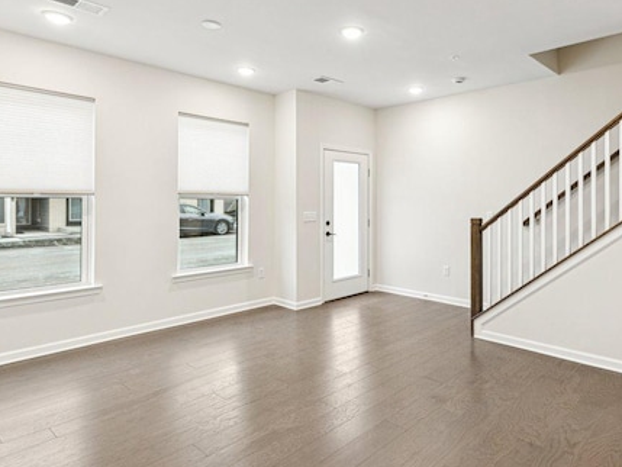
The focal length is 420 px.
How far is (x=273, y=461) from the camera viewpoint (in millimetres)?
2325

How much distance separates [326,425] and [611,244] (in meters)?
2.61

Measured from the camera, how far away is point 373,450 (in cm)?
237

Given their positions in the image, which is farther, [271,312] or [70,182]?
[271,312]

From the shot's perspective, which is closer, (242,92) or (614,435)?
(614,435)

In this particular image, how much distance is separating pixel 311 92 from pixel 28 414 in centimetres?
424

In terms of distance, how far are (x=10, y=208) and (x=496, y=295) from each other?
4625 mm

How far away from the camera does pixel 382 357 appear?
12.2ft

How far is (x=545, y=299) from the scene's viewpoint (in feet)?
11.8

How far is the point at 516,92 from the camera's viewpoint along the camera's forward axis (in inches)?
184

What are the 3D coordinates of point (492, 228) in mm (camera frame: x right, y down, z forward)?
(1906, -53, 4190)

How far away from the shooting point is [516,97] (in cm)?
469

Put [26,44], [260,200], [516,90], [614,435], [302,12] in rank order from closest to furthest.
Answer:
1. [614,435]
2. [302,12]
3. [26,44]
4. [516,90]
5. [260,200]

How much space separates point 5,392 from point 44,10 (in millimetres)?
2795

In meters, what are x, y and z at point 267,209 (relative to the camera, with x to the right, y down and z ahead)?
(-0.54, -0.33, 5.63)

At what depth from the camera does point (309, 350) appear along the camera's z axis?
3.97 m

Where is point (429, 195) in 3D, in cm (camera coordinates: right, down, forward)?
(168, -54, 568)

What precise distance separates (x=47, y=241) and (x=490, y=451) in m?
4.03

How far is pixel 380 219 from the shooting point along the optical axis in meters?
6.37

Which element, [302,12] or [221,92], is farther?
[221,92]

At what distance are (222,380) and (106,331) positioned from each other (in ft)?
5.47

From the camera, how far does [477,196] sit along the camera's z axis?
5.14 m

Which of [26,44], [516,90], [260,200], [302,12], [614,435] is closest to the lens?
[614,435]
